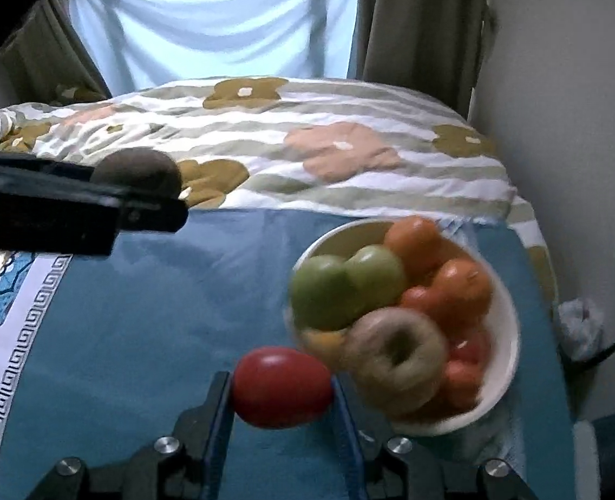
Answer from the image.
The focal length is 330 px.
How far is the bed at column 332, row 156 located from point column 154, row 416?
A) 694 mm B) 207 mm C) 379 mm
A
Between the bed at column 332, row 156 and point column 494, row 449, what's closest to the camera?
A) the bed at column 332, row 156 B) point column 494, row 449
B
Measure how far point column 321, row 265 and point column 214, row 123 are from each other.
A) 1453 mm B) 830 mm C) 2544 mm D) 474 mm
B
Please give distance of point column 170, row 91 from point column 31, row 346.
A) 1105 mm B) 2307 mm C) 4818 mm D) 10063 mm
A
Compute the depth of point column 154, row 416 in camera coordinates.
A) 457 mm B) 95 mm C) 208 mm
C
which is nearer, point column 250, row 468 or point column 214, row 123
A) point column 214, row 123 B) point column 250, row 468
B
